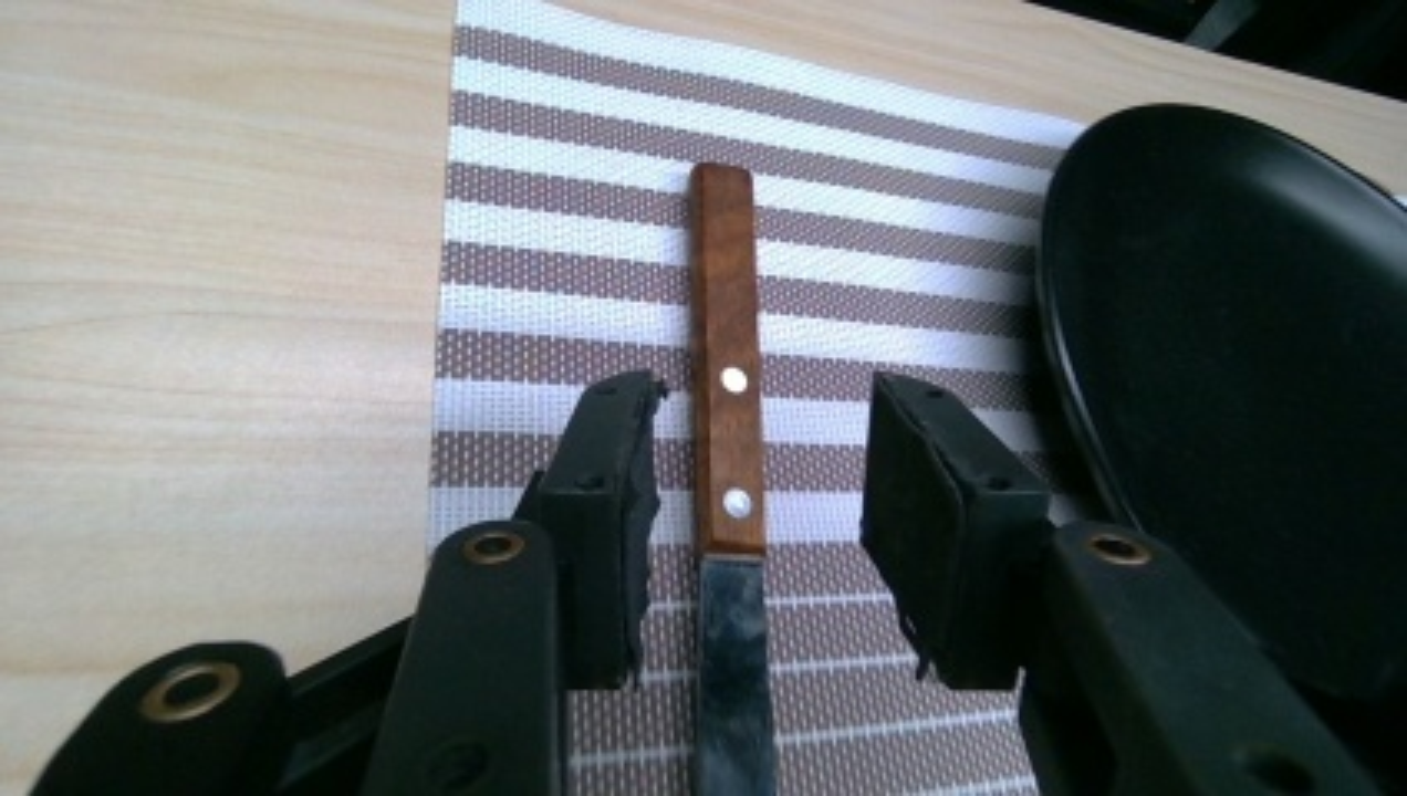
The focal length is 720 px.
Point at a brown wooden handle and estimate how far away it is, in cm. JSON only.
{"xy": [721, 184], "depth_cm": 17.7}
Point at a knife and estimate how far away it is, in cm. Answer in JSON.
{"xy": [735, 761], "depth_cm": 12.5}
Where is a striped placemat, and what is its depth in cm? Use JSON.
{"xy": [900, 174], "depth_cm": 21.4}
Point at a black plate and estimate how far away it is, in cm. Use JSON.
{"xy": [1222, 270], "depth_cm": 22.7}
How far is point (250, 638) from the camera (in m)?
0.115
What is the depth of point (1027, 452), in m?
0.182
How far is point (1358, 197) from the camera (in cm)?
24.2
